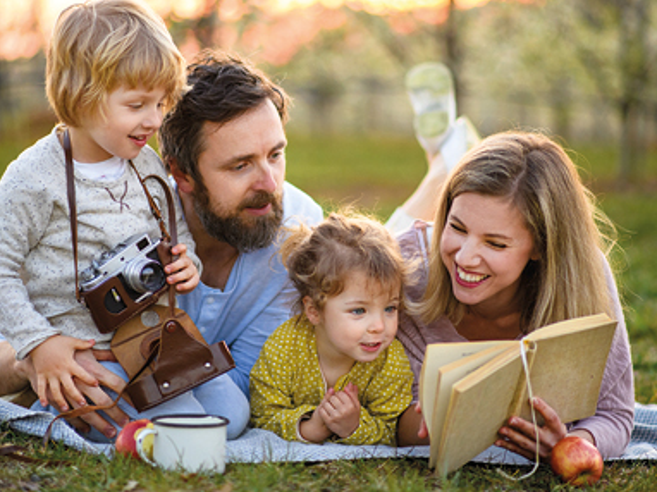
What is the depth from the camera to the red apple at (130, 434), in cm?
267.2
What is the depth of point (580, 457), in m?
2.701
